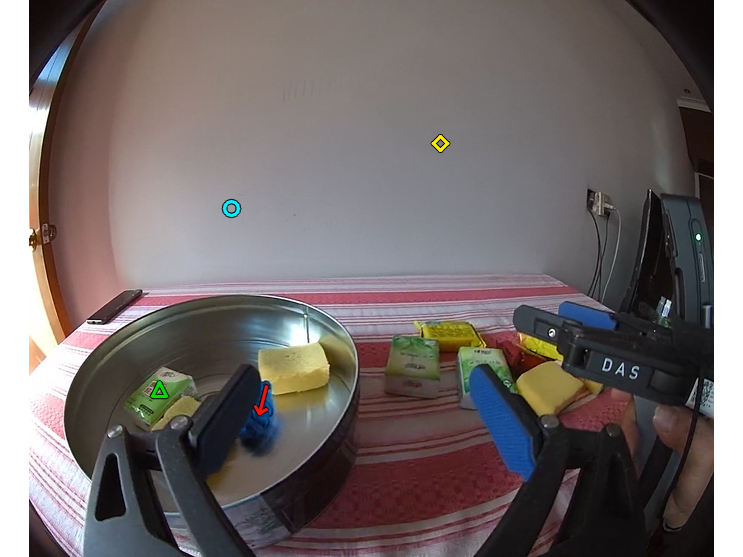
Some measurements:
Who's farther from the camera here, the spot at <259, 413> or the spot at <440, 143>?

spot at <440, 143>

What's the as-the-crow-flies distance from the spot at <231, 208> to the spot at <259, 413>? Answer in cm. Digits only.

44.5

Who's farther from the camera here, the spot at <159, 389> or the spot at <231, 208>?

spot at <231, 208>

